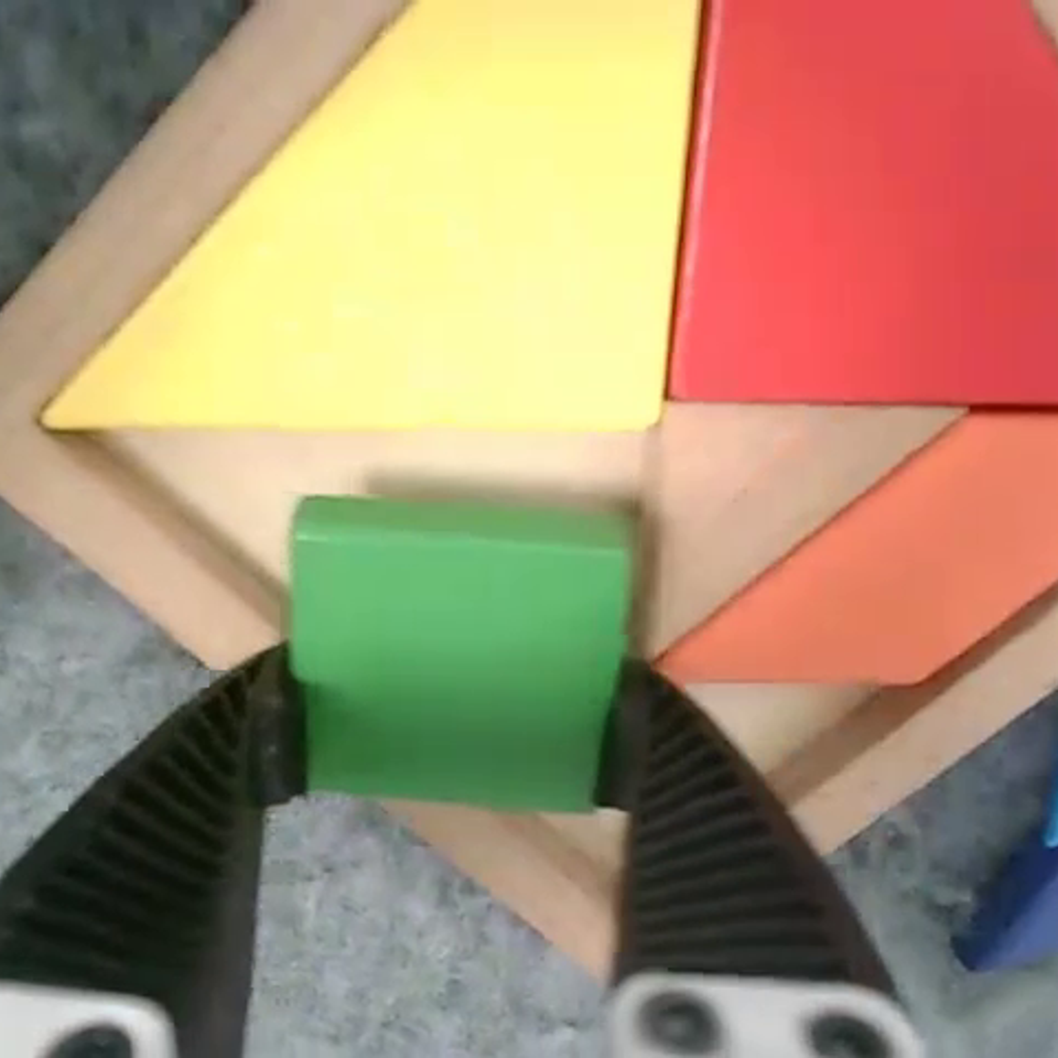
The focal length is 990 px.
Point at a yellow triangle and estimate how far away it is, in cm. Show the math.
Location: (444, 245)
Edge pixels: (371, 47), (371, 430)
Apparent size = 430 - 47 = 383 px
Real size ≈ 4.0 cm
Depth = focal length * real size / apparent size = 990 * 4.0 / 383 = 10.3 cm
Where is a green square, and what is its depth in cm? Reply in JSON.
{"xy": [459, 649], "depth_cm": 11.0}
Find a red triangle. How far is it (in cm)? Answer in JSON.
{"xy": [884, 199], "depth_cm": 10.6}
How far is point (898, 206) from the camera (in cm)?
10.6
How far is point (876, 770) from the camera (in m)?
0.130
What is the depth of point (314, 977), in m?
0.150
